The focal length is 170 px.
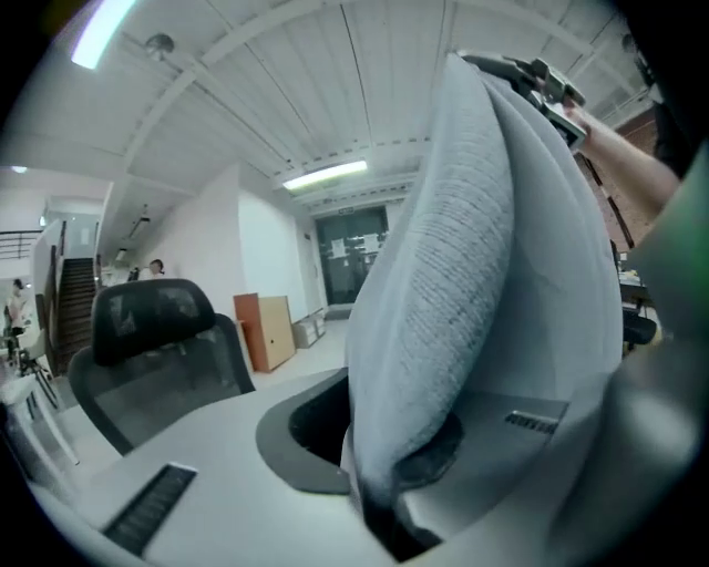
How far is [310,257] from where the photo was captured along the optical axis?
3.884m

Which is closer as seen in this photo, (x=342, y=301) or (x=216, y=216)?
(x=216, y=216)

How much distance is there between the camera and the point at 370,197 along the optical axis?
3.609 metres

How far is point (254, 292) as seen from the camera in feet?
6.044

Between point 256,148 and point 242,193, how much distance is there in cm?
64.1

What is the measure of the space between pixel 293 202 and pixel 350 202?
4.328ft

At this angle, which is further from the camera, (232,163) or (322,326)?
(322,326)

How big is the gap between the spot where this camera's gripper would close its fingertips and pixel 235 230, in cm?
242.2

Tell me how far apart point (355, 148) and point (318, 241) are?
8.557 feet

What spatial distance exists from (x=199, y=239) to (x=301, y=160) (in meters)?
1.995

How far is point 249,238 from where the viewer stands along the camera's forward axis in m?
2.008

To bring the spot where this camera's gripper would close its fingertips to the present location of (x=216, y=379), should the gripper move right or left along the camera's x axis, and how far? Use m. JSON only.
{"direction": "left", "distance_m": 0.390}

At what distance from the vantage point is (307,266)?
3.637m

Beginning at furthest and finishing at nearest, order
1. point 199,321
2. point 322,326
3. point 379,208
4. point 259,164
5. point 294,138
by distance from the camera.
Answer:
point 379,208 > point 322,326 > point 259,164 > point 294,138 > point 199,321

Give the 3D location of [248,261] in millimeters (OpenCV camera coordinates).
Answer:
(-1338, -316, 1960)

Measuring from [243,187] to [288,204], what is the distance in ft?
3.922

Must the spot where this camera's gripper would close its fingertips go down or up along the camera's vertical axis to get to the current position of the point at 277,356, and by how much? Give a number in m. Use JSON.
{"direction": "down", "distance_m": 0.876}

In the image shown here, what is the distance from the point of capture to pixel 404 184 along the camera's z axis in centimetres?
327.2

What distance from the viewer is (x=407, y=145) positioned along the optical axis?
2001 millimetres

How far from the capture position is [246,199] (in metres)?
1.942

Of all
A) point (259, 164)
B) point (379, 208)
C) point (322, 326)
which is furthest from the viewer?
point (379, 208)

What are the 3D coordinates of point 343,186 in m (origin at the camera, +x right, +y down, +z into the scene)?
(-0.160, -1.923, 2.949)

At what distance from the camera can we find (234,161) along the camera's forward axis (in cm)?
175.9

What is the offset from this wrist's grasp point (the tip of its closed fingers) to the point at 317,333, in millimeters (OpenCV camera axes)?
(-633, 801, 2801)

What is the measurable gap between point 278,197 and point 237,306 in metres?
2.028

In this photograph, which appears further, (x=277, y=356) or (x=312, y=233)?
(x=312, y=233)

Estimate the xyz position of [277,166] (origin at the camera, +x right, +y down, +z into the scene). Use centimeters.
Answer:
(-118.3, -190.0, 219.9)
